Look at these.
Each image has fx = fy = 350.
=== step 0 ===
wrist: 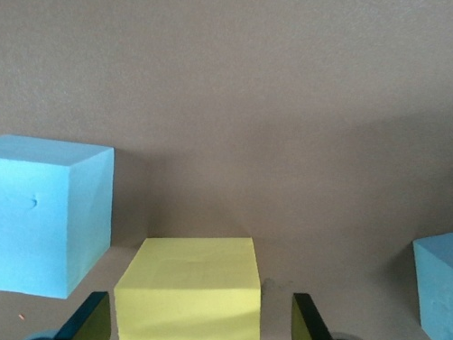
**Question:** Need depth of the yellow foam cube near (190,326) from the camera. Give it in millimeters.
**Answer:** 147 millimetres.

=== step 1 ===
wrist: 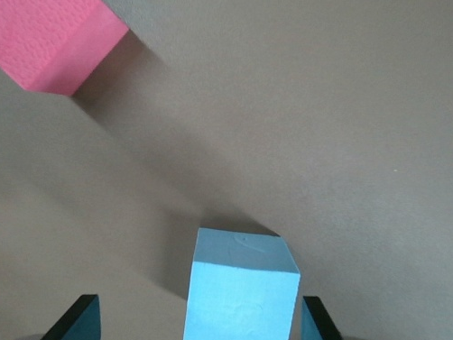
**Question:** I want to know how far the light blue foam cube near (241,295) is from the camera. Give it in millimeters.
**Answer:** 192 millimetres.

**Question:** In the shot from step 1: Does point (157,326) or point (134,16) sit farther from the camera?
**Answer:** Point (157,326).

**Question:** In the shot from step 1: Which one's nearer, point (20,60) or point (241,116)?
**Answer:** Point (20,60).

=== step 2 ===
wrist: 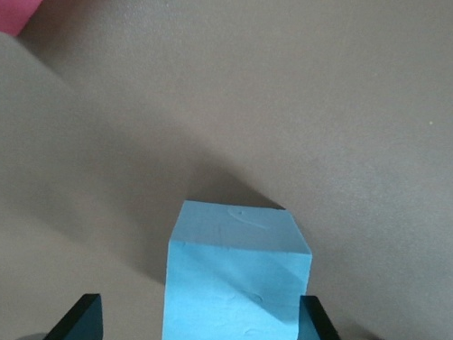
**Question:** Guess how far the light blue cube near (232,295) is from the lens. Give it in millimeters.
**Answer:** 147 millimetres.

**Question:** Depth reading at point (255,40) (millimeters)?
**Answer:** 185 millimetres.

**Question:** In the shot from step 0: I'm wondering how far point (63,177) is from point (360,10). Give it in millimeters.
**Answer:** 161 millimetres.

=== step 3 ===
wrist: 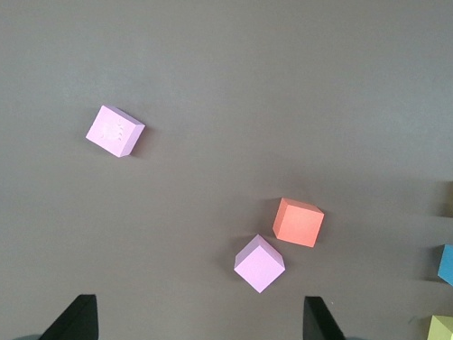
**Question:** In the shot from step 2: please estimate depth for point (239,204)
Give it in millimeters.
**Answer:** 203 millimetres.

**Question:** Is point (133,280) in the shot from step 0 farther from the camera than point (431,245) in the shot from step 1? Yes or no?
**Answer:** No.

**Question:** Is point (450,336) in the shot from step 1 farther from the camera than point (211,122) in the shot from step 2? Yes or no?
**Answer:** Yes.

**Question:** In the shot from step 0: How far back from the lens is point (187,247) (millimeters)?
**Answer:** 189 millimetres.

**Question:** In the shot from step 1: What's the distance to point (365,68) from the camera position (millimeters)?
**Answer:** 233 millimetres.

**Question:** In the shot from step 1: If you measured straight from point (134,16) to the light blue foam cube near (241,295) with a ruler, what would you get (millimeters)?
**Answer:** 184 millimetres.

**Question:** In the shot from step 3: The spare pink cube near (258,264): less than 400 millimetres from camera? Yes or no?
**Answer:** No.

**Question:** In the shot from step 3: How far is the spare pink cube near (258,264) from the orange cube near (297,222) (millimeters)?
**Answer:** 94 millimetres.

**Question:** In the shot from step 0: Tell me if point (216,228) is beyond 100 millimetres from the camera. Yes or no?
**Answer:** Yes.

